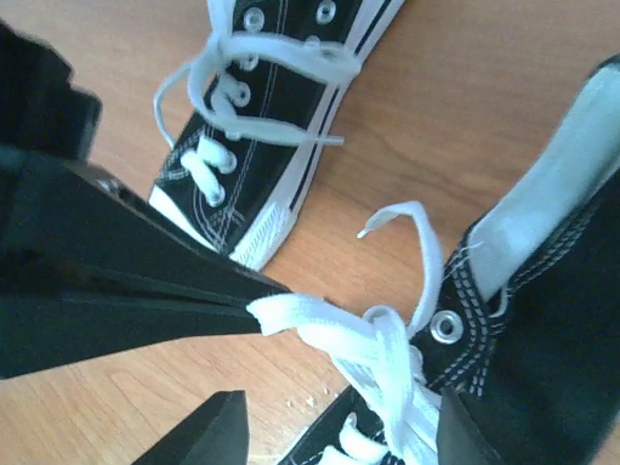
> Quick one: the point at x=288, y=232 nearer the lens than the point at x=35, y=115? Yes or no?
No.
> Quick one: the point at x=134, y=84 nearer the lens than the point at x=39, y=62? Yes or no?
No.
> Quick one: the point at x=164, y=55 nearer the lens than the point at x=149, y=319? Yes or no?
No.
> Q: distance between the point at x=415, y=415 and the point at x=164, y=55? Tell me briefly.
roughly 31.4 centimetres
> Could you estimate how far the point at x=415, y=415 is from the camera? Tell me briefly.
Approximately 12.8 centimetres.
> The point at x=149, y=319 from the point at x=35, y=115, distance? Tell me briefly.
Around 6.4 centimetres.
> I need the actual distance from the point at x=39, y=62 to the point at x=134, y=84, not the on-screen one. Tell me briefly.
Roughly 24.9 centimetres.
